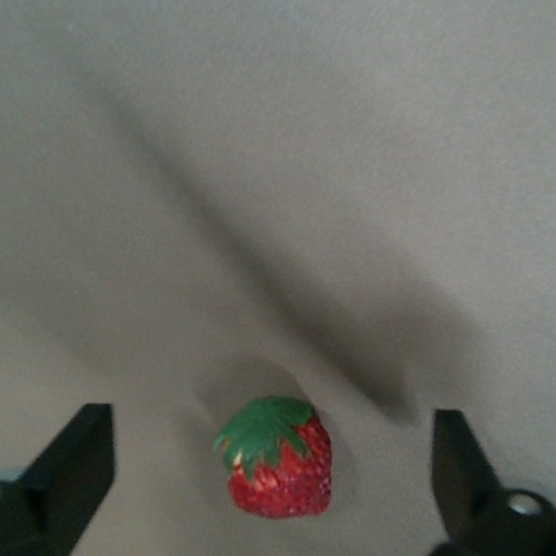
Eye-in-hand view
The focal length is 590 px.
Query: What is the separation between the fingertips and the strawberry in meters?
Result: Measured from the fingertips, the strawberry is 0.006 metres away.
